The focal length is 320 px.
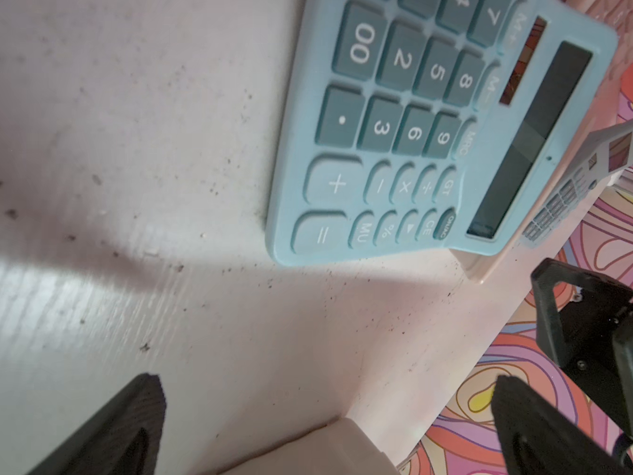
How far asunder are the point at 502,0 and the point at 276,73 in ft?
0.278

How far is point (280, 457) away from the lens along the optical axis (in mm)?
245

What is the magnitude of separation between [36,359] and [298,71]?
0.115 meters

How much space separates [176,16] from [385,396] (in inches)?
15.05

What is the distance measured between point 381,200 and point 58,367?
125 mm

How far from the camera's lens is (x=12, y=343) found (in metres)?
0.101

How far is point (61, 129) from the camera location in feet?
0.258

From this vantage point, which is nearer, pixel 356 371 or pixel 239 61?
pixel 239 61

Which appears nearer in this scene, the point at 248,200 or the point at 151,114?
the point at 151,114

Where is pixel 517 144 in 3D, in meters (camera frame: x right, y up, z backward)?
(0.102, 0.044, -0.148)

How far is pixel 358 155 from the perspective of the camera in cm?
11.5

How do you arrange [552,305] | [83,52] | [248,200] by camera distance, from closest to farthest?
[83,52]
[248,200]
[552,305]

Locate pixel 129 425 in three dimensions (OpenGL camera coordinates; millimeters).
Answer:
(-45, -42, -85)

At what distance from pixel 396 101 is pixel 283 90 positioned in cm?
4.0

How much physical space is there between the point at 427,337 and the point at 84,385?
0.308 meters

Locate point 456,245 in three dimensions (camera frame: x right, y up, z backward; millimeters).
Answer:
(82, -4, -177)

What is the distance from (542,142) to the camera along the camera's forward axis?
5.87 inches

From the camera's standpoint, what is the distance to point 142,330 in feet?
0.406

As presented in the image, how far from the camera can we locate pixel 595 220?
60.0 cm

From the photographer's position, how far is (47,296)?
0.099m

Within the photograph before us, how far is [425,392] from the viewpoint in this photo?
0.487m

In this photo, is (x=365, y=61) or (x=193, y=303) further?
(x=193, y=303)

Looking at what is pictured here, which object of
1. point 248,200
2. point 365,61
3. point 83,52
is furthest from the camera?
point 248,200
